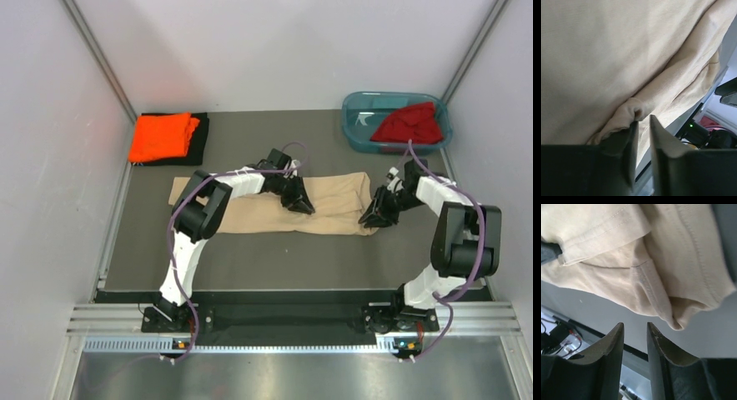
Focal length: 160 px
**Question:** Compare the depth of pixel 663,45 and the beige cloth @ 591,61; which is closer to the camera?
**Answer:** the beige cloth @ 591,61

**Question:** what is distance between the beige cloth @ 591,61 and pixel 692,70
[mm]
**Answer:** 134 millimetres

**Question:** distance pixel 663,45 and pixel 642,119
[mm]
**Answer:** 58 millimetres

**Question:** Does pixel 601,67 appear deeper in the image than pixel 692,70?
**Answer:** nope

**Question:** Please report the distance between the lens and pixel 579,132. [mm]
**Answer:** 91 millimetres

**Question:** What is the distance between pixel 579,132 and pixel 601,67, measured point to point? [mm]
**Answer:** 41 millimetres

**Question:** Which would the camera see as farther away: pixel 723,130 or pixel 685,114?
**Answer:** pixel 723,130

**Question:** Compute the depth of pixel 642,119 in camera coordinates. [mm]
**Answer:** 126 millimetres

